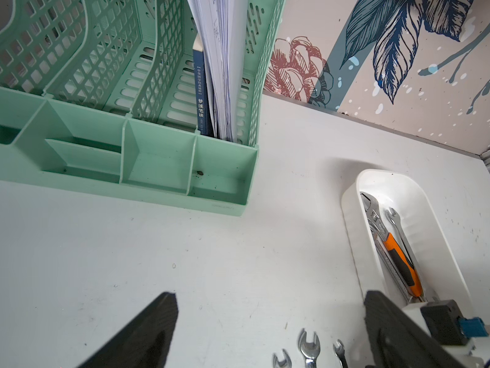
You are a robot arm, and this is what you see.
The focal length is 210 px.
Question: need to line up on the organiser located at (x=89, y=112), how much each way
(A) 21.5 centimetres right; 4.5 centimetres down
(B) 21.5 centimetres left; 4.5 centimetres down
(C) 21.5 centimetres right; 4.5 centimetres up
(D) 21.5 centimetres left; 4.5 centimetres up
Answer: (D)

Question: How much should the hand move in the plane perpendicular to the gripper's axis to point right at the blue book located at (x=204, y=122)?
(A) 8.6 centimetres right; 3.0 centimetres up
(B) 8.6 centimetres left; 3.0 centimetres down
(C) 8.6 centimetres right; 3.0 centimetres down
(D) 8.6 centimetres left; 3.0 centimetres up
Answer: (D)

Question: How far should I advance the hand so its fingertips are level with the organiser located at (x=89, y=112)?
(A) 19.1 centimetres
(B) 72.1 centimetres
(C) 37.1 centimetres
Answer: (A)

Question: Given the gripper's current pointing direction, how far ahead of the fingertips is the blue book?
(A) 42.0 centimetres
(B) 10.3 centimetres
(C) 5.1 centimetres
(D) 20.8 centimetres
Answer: (D)

